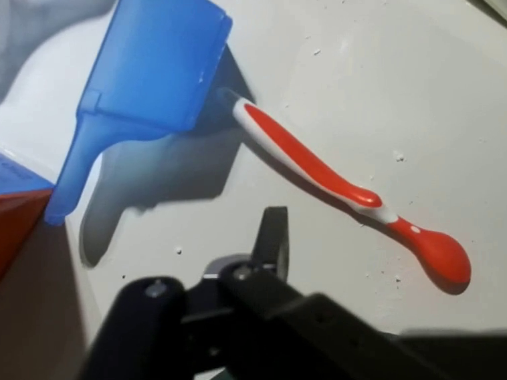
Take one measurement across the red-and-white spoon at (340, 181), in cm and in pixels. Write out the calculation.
Physical size ≈ 17.1 cm
Edge pixels: (218, 93), (470, 274)
Apparent size = √((470 − 218)² + (274 − 93)²) = 310 px
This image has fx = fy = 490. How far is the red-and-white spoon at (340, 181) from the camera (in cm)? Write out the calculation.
Distance = focal length × physical size ÷ apparent size = 490 × 17.1 ÷ 310 = 27.0 cm
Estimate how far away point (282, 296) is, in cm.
10.1
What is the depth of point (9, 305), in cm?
25.6
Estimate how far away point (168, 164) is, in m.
0.264
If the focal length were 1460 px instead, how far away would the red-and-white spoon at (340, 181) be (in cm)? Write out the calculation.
Distance = focal length × physical size ÷ apparent size = 1460 × 17.1 ÷ 310 = 80.5 cm
